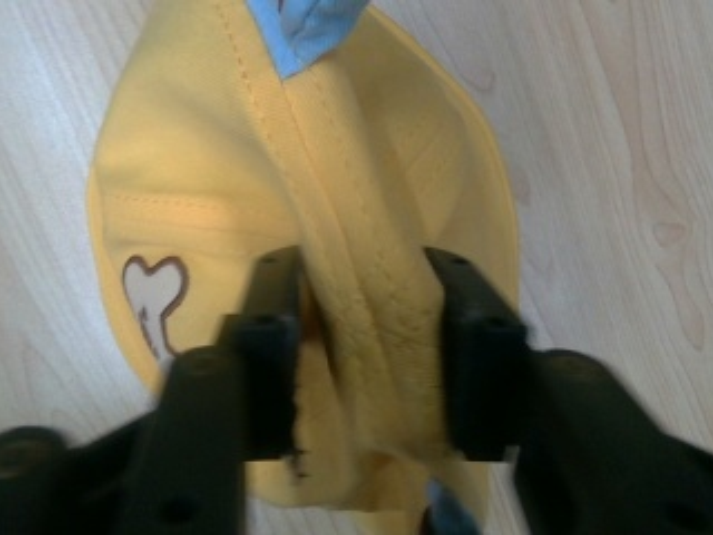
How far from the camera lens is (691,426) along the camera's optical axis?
0.815 ft

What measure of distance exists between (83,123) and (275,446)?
0.553ft

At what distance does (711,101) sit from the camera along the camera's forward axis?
229 mm

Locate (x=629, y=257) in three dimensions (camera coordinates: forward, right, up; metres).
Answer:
(0.232, 0.123, 0.005)

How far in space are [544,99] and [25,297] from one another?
0.777ft

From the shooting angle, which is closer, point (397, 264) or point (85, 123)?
point (397, 264)

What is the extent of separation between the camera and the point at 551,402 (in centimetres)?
6.6

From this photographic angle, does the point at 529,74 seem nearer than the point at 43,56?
No

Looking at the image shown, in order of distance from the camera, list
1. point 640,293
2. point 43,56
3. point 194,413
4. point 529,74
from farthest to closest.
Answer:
point 640,293 > point 529,74 > point 43,56 > point 194,413

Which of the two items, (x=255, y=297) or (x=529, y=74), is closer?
(x=255, y=297)

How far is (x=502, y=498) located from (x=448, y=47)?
20.9 centimetres

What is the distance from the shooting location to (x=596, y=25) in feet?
0.708

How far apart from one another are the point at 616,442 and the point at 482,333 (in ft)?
0.077

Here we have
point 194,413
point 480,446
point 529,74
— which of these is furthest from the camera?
point 529,74

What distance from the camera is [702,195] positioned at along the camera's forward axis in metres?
0.234

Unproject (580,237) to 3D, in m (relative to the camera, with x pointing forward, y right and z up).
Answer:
(0.227, 0.100, 0.014)

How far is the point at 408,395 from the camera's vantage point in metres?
0.088

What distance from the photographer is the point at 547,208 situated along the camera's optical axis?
0.223 m

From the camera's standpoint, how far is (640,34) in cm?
21.9

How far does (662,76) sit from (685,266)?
0.281 ft

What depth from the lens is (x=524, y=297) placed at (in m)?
0.226

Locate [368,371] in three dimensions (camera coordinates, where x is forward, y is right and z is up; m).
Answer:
(0.088, 0.002, -0.019)

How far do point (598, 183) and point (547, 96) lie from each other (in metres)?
0.045
